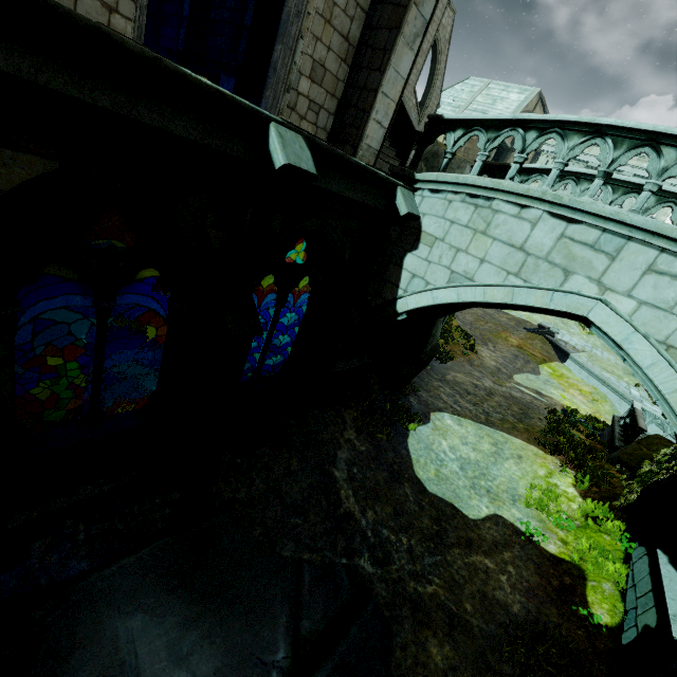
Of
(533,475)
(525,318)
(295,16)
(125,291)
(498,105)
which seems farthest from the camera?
(498,105)

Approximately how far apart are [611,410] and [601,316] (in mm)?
17044

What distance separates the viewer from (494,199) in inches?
248

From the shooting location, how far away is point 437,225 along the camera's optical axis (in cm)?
702

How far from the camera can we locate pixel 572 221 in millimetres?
5617

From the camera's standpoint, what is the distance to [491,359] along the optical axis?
63.7 ft

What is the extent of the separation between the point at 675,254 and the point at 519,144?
3066 mm

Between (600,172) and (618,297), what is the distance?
205cm

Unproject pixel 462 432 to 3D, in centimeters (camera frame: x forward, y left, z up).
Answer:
(1129, -415, -312)

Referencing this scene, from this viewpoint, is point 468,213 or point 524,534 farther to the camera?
point 524,534

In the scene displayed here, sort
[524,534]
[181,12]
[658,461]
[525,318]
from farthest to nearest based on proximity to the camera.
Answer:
[525,318] → [181,12] → [658,461] → [524,534]

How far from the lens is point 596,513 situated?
8695 millimetres

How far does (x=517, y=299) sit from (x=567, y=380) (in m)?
17.9

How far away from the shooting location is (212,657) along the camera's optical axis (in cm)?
464

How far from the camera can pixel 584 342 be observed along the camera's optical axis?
96.0 feet

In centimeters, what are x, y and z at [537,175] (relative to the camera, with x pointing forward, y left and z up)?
(859, -506, 415)

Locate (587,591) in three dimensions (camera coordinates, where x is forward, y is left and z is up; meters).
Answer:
(7.00, -5.15, -5.24)

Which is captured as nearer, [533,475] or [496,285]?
[496,285]

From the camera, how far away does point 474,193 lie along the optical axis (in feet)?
21.0

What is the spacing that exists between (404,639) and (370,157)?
9.85m

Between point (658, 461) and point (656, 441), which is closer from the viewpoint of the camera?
point (658, 461)

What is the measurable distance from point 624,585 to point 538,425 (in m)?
6.63

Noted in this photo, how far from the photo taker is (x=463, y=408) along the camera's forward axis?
12.7m
